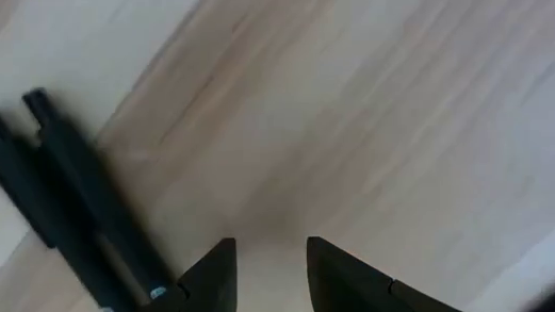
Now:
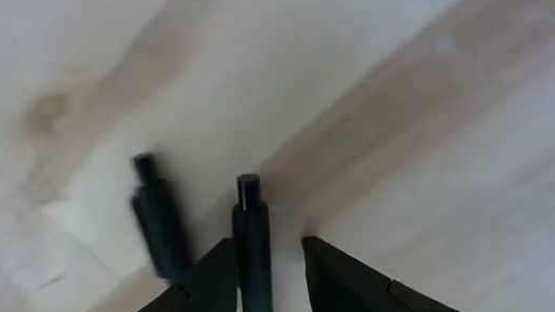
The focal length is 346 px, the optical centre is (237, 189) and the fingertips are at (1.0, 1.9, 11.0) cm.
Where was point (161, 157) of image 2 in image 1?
[10, 111]
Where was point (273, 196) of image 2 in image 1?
[122, 141]
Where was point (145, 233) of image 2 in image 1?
[15, 202]
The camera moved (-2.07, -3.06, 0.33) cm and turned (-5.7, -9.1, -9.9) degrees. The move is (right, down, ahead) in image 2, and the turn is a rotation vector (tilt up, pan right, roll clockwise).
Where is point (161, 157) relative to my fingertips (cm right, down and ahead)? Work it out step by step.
Match in image 1: (10, 111)
Lens distortion: small
With the camera's turn undone = (10, 111) rotated by (5.7, 9.1, 9.9) degrees = (94, 50)
Shift in y = 50 - 157 = -107 px
Pixels from centre = 50 - 189 = -139 px
Depth = (focal length * move down - pixels from centre * move ahead) / shift = (346 * (-3.06) - (-139) * 0.33) / (-107) = (-1058.76 - (-45.87)) / (-107) = -1012.89 / (-107) = 9.5 cm
Right of the camera = (x - centre x) * depth / focal length = (161 - 237) * 9.5 / 346 = -2.1 cm
Down from the camera = (y - centre y) * depth / focal length = (157 - 189) * 9.5 / 346 = -0.9 cm
Offset = (right, down, depth) - fingertips = (-2.1, -0.9, 9.5) - (1.0, 1.9, 11.0) = (-3.1, -2.8, -1.5) cm
Would the fingertips close on that exact spot? no
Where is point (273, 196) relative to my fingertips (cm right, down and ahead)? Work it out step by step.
Match in image 1: (122, 141)
Lens distortion: small
With the camera's turn undone = (122, 141) rotated by (5.7, 9.1, 9.9) degrees = (191, 94)
Shift in y = 94 - 196 = -102 px
Pixels from centre = 94 - 189 = -95 px
Depth = (focal length * move down - pixels from centre * move ahead) / shift = (346 * (-3.06) - (-95) * 0.33) / (-102) = (-1058.76 - (-31.35)) / (-102) = -1027.41 / (-102) = 10.1 cm
Right of the camera = (x - centre x) * depth / focal length = (273 - 237) * 10.1 / 346 = 1.1 cm
Down from the camera = (y - centre y) * depth / focal length = (196 - 189) * 10.1 / 346 = 0.2 cm
Offset = (right, down, depth) - fingertips = (1.1, 0.2, 10.1) - (1.0, 1.9, 11.0) = (0.1, -1.7, -0.9) cm
Would the fingertips close on that exact spot? no
